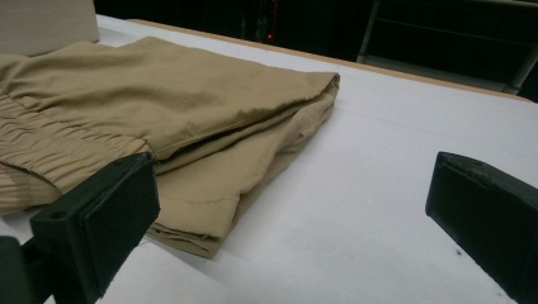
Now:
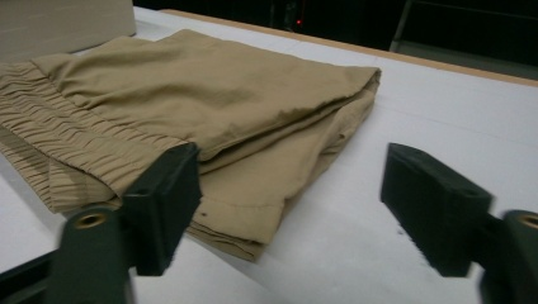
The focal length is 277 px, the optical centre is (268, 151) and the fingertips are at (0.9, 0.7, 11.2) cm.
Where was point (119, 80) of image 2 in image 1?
[75, 82]
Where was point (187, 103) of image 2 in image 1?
[147, 106]
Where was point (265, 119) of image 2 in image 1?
[224, 118]
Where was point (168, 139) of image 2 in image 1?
[122, 138]
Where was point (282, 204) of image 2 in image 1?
[237, 198]
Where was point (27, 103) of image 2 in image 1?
out of view
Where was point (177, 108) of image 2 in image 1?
[136, 110]
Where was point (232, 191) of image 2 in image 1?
[190, 190]
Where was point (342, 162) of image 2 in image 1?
[301, 161]
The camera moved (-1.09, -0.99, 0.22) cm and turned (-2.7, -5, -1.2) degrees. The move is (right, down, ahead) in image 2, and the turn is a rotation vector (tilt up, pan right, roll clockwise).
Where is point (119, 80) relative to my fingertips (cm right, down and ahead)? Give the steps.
Same point in image 1: (75, 82)
Lens distortion: small, but the parallax is too slight for a reliable depth
Estimated depth ≈ 25.5 cm
Right of the camera = (x - centre x) · depth / focal length = (119 - 268) · 25.5 / 277 = -13.7 cm
Down from the camera = (y - centre y) · depth / focal length = (80 - 151) · 25.5 / 277 = -6.5 cm
Offset = (right, down, depth) - fingertips = (-13.7, -6.5, 25.5) - (0.9, 0.7, 11.2) = (-14.6, -7.2, 14.3) cm
Between the fingers? no
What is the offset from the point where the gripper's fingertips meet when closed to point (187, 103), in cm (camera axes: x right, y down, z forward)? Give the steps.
Same point in image 1: (147, 106)
Lens distortion: small
Corrected for the turn = (147, 106) rotated by (2.7, 5, 1.2) degrees = (175, 92)
Disparity in x = 175 - 187 = -12 px
Pixels from centre = 175 - 268 = -93 px
Depth = (focal length · move right - pixels from centre · move ahead) / disparity = (277 · (-1.09) - (-93) · 0.22) / (-12) = (-301.93 - (-20.46)) / (-12) = -281.47 / (-12) = 23.5 cm
Right of the camera = (x - centre x) · depth / focal length = (187 - 268) · 23.5 / 277 = -6.9 cm
Down from the camera = (y - centre y) · depth / focal length = (103 - 151) · 23.5 / 277 = -4.1 cm
Offset = (right, down, depth) - fingertips = (-6.9, -4.1, 23.5) - (0.9, 0.7, 11.2) = (-7.8, -4.8, 12.3) cm
Between the fingers? no
